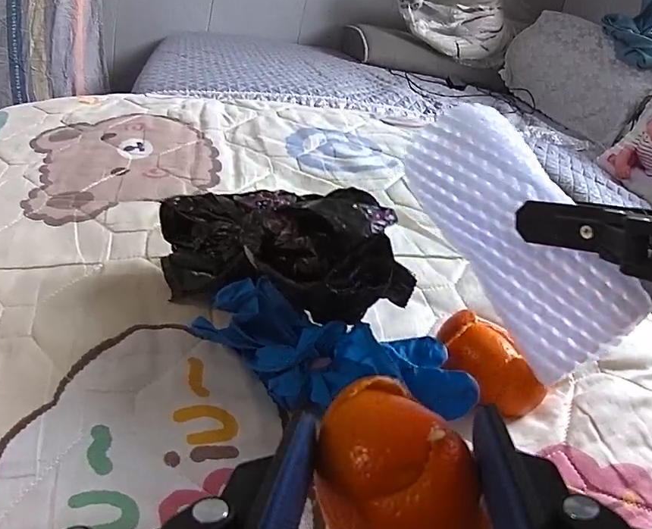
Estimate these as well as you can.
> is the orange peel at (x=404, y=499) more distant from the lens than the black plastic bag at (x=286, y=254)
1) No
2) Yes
1
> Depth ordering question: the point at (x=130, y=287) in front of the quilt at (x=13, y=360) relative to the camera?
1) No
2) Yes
1
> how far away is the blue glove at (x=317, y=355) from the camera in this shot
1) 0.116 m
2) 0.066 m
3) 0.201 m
3
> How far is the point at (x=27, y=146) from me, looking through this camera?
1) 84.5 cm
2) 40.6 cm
2
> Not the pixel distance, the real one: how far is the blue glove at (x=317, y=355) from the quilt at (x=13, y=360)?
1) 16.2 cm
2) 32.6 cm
1
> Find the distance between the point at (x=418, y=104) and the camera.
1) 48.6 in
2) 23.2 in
1
